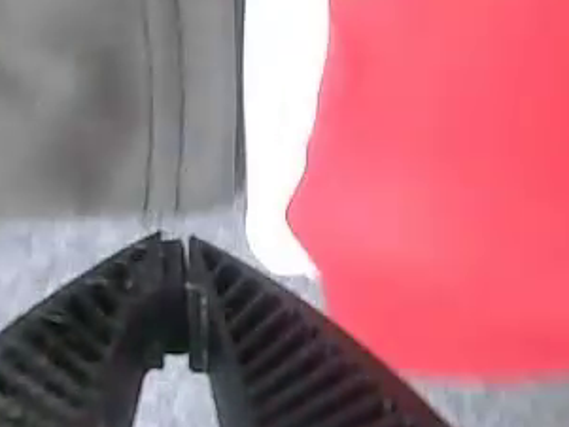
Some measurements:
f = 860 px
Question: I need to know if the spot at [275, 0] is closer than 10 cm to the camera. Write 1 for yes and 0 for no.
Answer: 0

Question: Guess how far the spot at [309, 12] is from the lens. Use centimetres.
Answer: about 15.9 cm

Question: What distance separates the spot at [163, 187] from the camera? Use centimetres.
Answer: about 20.0 cm

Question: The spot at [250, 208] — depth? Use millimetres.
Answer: about 183 mm

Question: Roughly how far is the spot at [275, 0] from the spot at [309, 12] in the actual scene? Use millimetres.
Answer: about 8 mm

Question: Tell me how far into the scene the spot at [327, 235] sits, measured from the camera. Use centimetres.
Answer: about 16.1 cm

